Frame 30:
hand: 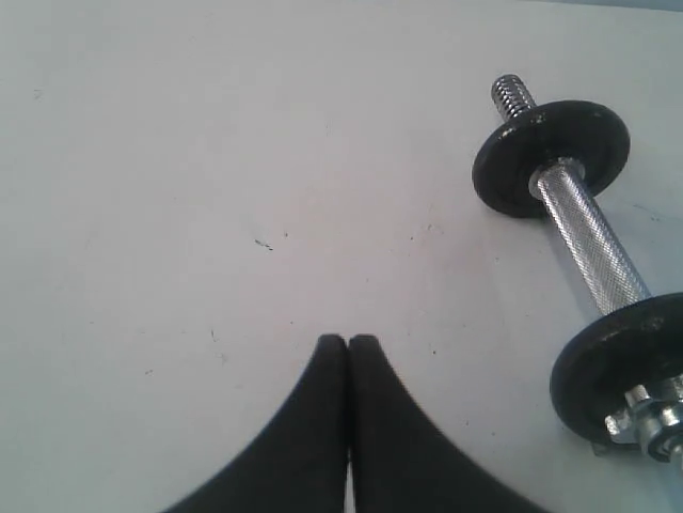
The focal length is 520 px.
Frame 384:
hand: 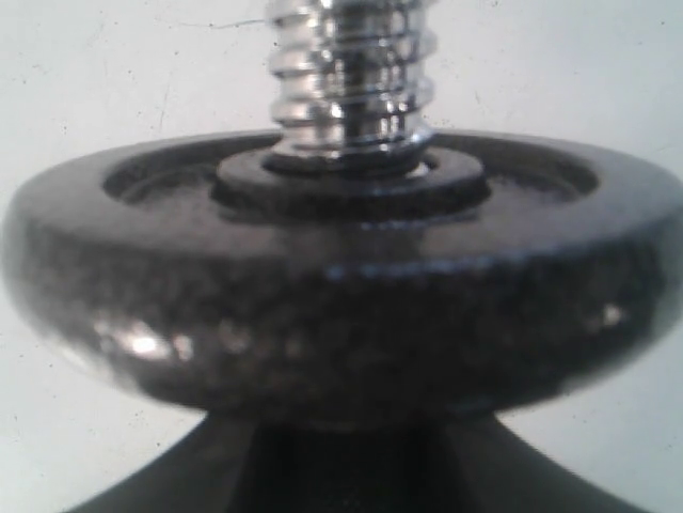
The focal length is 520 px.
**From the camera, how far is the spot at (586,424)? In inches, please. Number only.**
6.5

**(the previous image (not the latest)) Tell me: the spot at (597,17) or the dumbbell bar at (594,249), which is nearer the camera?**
dumbbell bar at (594,249)

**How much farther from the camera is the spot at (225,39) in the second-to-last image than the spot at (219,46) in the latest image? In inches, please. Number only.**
13.6

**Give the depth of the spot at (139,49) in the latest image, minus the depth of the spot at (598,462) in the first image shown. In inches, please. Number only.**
-2.2

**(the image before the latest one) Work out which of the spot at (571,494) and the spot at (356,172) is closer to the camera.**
spot at (571,494)

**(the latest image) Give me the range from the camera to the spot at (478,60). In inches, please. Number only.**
6.7

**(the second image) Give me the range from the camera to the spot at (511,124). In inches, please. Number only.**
6.7

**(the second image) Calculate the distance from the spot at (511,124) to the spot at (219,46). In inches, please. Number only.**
4.0

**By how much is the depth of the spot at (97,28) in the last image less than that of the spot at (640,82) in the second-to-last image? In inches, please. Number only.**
12.7

